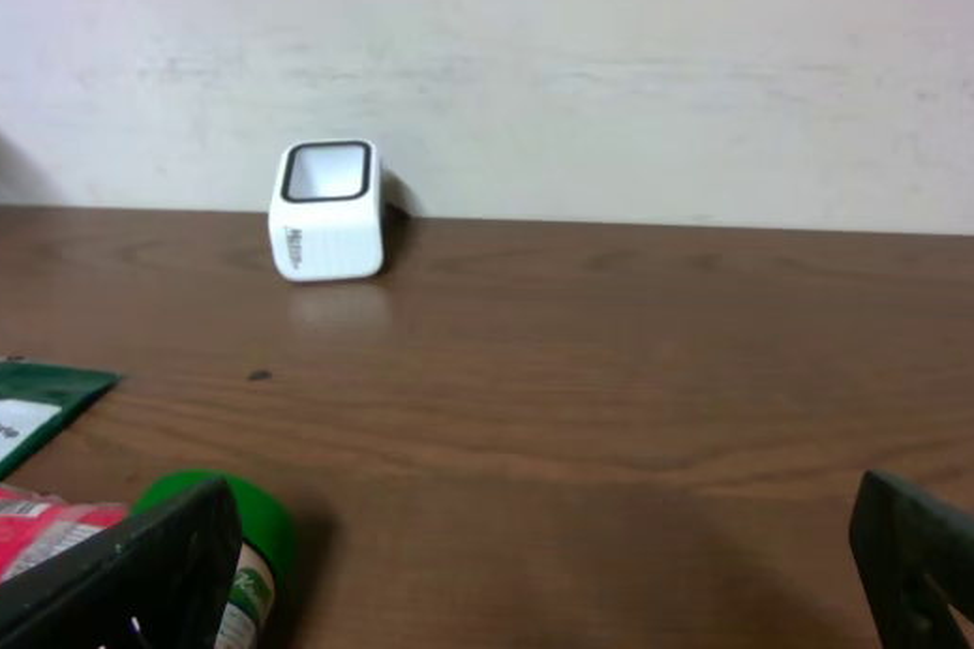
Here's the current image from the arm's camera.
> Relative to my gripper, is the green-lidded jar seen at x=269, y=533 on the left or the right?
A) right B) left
B
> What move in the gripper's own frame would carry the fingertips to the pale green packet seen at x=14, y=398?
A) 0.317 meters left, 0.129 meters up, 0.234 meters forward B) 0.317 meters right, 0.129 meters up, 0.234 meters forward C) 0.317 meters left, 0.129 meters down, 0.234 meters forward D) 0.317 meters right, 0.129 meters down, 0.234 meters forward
C
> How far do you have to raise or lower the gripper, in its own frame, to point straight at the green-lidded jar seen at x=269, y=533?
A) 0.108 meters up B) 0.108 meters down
B
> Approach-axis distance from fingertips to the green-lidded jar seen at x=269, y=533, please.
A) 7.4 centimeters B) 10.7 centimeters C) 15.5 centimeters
B
